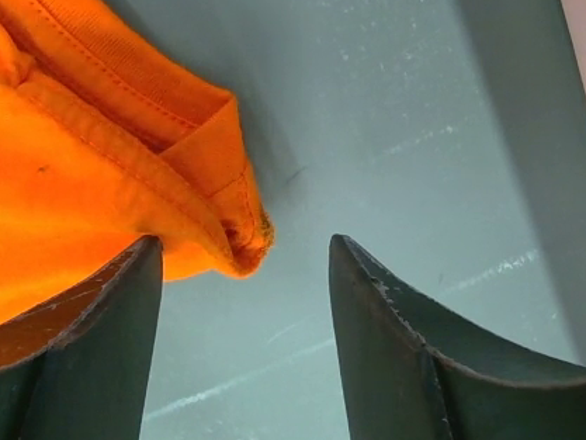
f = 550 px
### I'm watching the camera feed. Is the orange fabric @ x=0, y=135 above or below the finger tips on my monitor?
Above.

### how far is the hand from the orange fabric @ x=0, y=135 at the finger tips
About 70mm.

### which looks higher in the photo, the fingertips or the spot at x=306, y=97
The spot at x=306, y=97.

